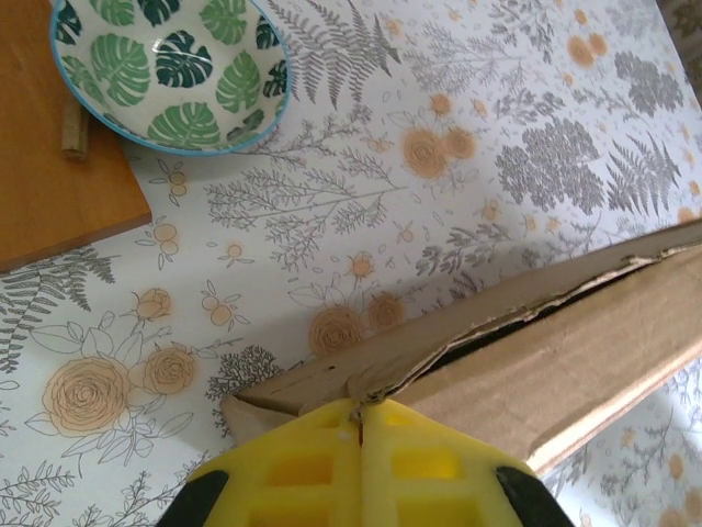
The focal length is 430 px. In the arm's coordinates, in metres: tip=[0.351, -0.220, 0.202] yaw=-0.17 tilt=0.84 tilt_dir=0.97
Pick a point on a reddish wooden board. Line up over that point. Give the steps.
Reddish wooden board: at (61, 203)
Spot straight below the gripper: (237, 405)
Error right in the picture ~ -0.100 m
Error up in the picture ~ 0.105 m
Picture right, in the arm's axes = (cos(yaw), sin(yaw)) = (cos(-0.17), sin(-0.17)) = (0.986, -0.169)
Picture up, in the arm's axes = (-sin(yaw), cos(yaw)) = (0.169, 0.986)
Move = error right * picture right + error up * picture up = -0.100 * (0.986, -0.169) + 0.105 * (0.169, 0.986) = (-0.081, 0.120) m
New position = tip + move = (0.351, -0.220) + (-0.081, 0.120) = (0.270, -0.100) m
Length of the move = sqrt((-0.081)**2 + 0.120**2) = 0.145 m
Lined up before the move (within 0.02 m)? 0.145 >= 0.02, so no
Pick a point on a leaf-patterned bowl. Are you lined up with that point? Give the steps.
Leaf-patterned bowl: at (187, 77)
Spot straight below the gripper: (237, 405)
Error right in the picture ~ -0.046 m
Error up in the picture ~ 0.205 m
Picture right, in the arm's axes = (cos(yaw), sin(yaw)) = (cos(-0.17), sin(-0.17)) = (0.986, -0.169)
Picture up, in the arm's axes = (-sin(yaw), cos(yaw)) = (0.169, 0.986)
Move = error right * picture right + error up * picture up = -0.046 * (0.986, -0.169) + 0.205 * (0.169, 0.986) = (-0.011, 0.210) m
New position = tip + move = (0.351, -0.220) + (-0.011, 0.210) = (0.340, -0.010) m
Length of the move = sqrt((-0.011)**2 + 0.210**2) = 0.210 m
Lined up (within 0.02 m)? 0.210 >= 0.02, so no
